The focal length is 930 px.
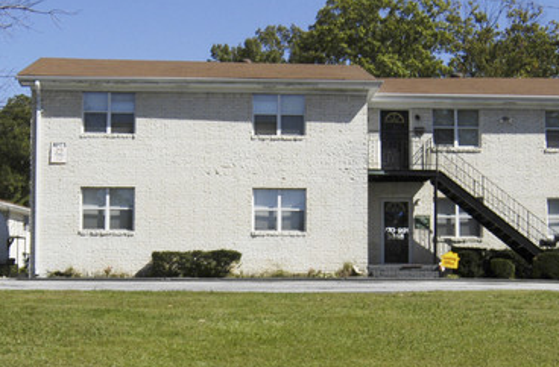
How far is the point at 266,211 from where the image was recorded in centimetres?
2858

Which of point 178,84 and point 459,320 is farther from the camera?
point 178,84

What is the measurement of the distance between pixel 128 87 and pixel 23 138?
153 feet

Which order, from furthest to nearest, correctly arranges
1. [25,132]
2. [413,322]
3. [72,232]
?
[25,132] → [72,232] → [413,322]

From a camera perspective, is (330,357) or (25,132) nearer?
(330,357)

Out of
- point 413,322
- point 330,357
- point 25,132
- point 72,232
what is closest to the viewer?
point 330,357

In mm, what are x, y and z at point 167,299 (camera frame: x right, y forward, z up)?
(-2175, 18103, -2268)

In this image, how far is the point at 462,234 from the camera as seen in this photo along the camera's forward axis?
3060 centimetres

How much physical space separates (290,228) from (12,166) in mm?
50061

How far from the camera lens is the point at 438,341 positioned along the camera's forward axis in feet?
46.6

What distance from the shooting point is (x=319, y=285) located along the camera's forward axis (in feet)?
76.0

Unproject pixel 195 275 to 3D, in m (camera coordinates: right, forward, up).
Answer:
(-2.49, 27.43, -2.72)

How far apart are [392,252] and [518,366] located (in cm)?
1765

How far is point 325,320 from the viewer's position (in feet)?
51.3

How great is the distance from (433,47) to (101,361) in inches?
1775

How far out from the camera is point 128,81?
28235 mm

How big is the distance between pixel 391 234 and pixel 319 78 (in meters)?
5.85

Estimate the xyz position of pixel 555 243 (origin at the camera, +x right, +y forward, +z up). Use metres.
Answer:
(8.81, 29.18, -1.91)

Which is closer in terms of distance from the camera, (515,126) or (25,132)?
(515,126)

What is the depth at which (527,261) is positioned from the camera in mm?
28811

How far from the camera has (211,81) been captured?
2836cm

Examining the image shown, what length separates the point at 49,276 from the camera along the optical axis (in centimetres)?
2761

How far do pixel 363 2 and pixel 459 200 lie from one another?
27.1 metres
